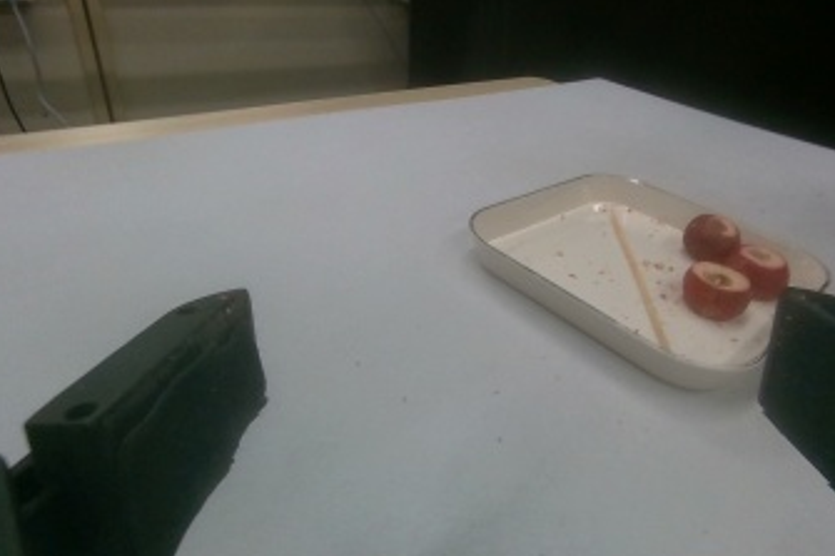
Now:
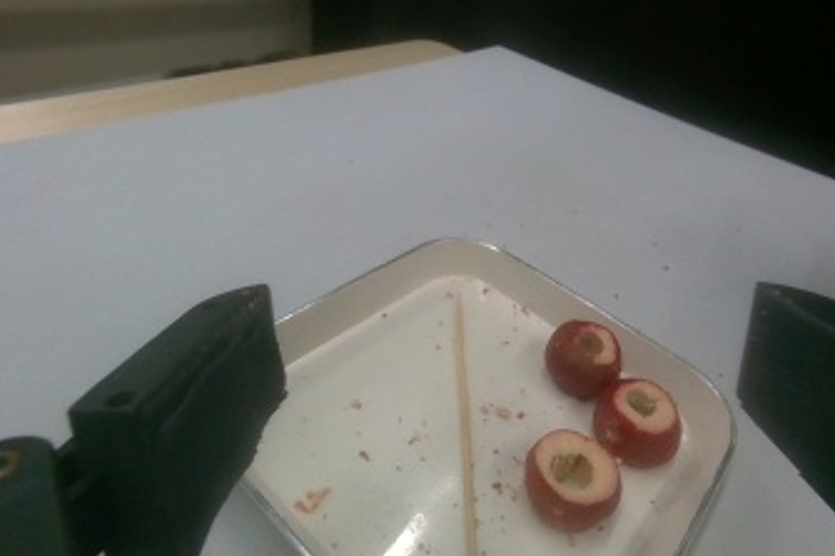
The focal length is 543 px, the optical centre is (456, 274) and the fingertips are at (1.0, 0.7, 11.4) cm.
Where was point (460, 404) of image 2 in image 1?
[628, 260]
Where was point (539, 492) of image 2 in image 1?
[695, 292]
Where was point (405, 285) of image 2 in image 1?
[571, 203]
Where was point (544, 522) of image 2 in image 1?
[699, 315]
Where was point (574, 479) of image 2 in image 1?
[720, 282]
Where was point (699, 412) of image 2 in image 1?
[800, 263]
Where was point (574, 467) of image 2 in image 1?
[718, 278]
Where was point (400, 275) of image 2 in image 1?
[571, 193]
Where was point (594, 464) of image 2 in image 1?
[732, 278]
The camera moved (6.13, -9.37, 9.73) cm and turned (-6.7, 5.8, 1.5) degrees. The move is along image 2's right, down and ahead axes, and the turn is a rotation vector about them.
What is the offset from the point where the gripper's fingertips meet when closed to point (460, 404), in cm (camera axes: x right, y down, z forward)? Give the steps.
Same point in image 1: (628, 260)
Lens distortion: small
Corrected for the turn = (628, 260) rotated by (6.7, -5.8, -1.5) degrees = (569, 193)
Shift in y = 193 - 404 = -211 px
Pixels from centre = 193 - 274 = -81 px
Depth = (focal length * move down - pixels from centre * move ahead) / shift = (543 * (-9.37) - (-81) * 9.73) / (-211) = (-5087.91 - (-788.13)) / (-211) = -4299.78 / (-211) = 20.4 cm
Right of the camera = (x - centre x) * depth / focal length = (460 - 456) * 20.4 / 543 = 0.2 cm
Down from the camera = (y - centre y) * depth / focal length = (404 - 274) * 20.4 / 543 = 4.9 cm
From the fingertips = (right, down, depth) - fingertips = (0.2, 4.9, 20.4) - (1.0, 0.7, 11.4) = (-0.8, 4.2, 9.0) cm
If I closed now, would that point be between the fingertips? no
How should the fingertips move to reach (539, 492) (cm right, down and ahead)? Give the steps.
Same point in image 1: (695, 292)
Lens distortion: small
Corrected for the turn = (695, 292) rotated by (6.7, -5.8, -1.5) degrees = (632, 224)
Shift in y = 224 - 492 = -268 px
Pixels from centre = 224 - 274 = -50 px
Depth = (focal length * move down - pixels from centre * move ahead) / shift = (543 * (-9.37) - (-50) * 9.73) / (-268) = (-5087.91 - (-486.5)) / (-268) = -4601.41 / (-268) = 17.2 cm
Right of the camera = (x - centre x) * depth / focal length = (539 - 456) * 17.2 / 543 = 2.6 cm
Down from the camera = (y - centre y) * depth / focal length = (492 - 274) * 17.2 / 543 = 6.9 cm
From the fingertips = (right, down, depth) - fingertips = (2.6, 6.9, 17.2) - (1.0, 0.7, 11.4) = (1.6, 6.2, 5.8) cm
If I closed now, would that point be between the fingertips? no
